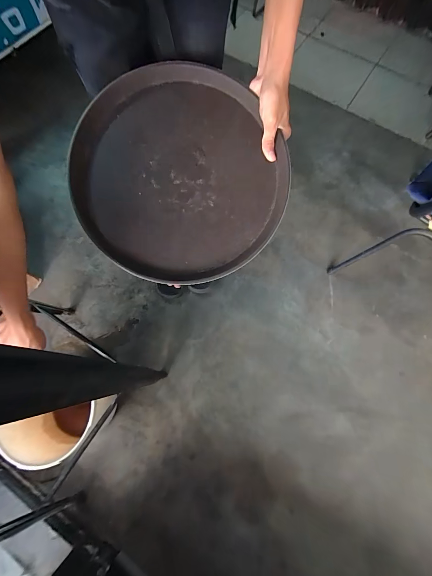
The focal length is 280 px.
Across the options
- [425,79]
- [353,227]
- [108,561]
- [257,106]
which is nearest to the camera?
[257,106]

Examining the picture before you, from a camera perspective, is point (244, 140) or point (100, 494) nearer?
point (244, 140)

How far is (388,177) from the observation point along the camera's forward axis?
3.804 feet

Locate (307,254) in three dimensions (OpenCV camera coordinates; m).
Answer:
(0.350, -0.126, 1.047)

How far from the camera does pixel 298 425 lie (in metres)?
0.85

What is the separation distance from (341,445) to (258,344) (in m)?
0.38

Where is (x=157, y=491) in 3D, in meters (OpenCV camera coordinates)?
(-0.169, 0.585, 0.791)

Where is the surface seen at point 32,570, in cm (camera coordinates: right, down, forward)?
(-42.6, 65.8, 63.9)

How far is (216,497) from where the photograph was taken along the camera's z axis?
0.78m

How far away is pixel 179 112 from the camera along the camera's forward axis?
426 millimetres

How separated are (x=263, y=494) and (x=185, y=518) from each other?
22.5 cm

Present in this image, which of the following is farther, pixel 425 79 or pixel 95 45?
pixel 425 79

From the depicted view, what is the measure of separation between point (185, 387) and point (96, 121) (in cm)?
73.3

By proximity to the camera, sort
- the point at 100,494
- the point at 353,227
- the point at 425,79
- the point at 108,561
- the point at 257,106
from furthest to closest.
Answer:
the point at 425,79 > the point at 353,227 > the point at 100,494 > the point at 108,561 > the point at 257,106

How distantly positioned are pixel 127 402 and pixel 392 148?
1.47 m

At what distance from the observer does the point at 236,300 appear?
95.7cm

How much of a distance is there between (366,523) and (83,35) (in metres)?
1.22

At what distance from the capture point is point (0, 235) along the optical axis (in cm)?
32.9

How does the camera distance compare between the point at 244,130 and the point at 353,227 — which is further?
the point at 353,227

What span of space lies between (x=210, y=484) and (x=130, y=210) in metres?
0.79

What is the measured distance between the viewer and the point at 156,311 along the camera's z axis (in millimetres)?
943

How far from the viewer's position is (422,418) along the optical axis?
84.7cm

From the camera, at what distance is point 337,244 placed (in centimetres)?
103.5
